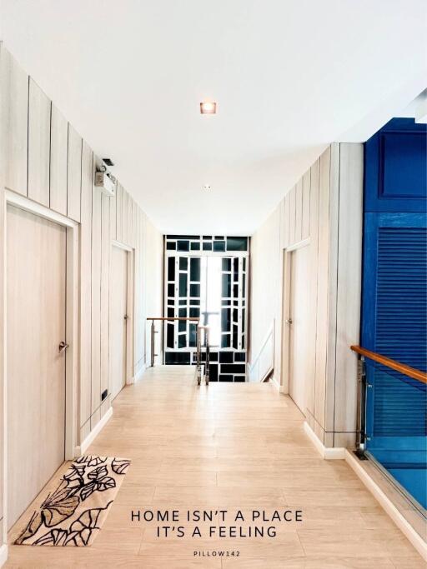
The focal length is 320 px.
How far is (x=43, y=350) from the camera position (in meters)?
2.23

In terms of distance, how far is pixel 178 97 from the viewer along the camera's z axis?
205 cm

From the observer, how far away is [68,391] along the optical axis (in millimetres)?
2553

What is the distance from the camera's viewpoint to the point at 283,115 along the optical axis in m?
2.25

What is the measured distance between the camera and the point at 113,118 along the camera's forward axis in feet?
7.59

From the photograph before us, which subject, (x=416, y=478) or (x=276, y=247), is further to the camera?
(x=276, y=247)

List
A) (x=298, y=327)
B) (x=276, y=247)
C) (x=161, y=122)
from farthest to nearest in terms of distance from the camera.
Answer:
(x=276, y=247) > (x=298, y=327) > (x=161, y=122)

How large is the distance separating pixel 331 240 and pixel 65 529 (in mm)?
2734

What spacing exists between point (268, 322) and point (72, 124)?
4.12m

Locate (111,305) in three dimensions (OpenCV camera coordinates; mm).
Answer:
(-1149, 234, 3564)

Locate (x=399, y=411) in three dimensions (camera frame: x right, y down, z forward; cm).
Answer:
(133, 91, 228)

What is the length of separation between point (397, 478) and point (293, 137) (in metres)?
2.63

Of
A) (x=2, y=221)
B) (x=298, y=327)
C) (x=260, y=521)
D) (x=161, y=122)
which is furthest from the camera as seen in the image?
(x=298, y=327)

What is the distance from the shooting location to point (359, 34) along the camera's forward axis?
1535 millimetres

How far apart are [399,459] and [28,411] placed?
2.56 m

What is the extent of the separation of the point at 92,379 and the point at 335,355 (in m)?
2.20

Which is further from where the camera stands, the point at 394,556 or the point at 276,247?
the point at 276,247

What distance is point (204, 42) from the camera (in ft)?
5.24

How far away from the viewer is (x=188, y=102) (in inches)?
82.6

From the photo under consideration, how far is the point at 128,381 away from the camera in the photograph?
453 cm

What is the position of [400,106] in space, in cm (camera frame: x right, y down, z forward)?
(125, -119, 211)

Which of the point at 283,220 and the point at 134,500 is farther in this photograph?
the point at 283,220

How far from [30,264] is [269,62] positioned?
6.14ft
